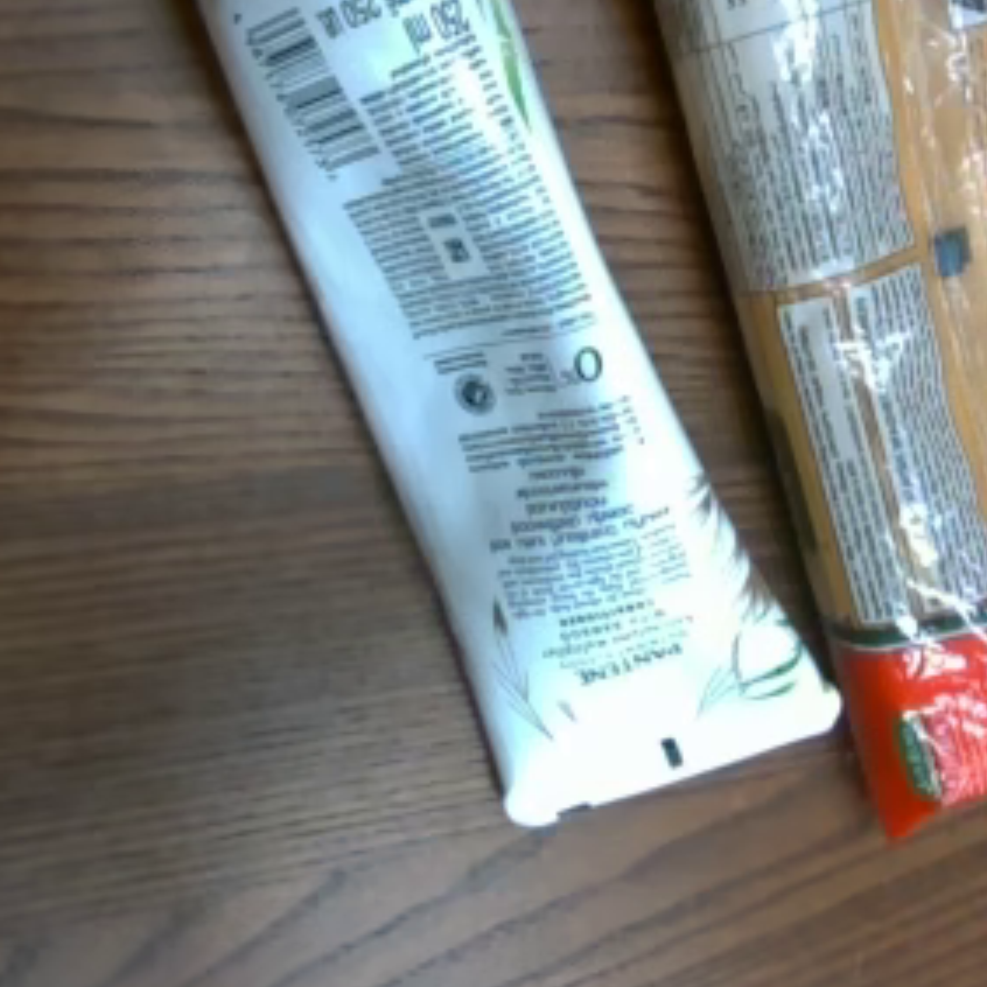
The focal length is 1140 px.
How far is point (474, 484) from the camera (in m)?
0.22
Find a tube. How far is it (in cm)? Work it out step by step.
Location: (638, 666)
Opposite edges: (333, 337), (591, 239)
Span in pixels = sqrt((591 - 333)**2 + (337 - 239)**2) = 276 px
Real span ~ 5.2 cm
Distance = focal length * real span / span in pixels = 1140 * 5.2 / 276 = 21.5 cm
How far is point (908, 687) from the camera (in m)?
0.25
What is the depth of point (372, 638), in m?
0.24
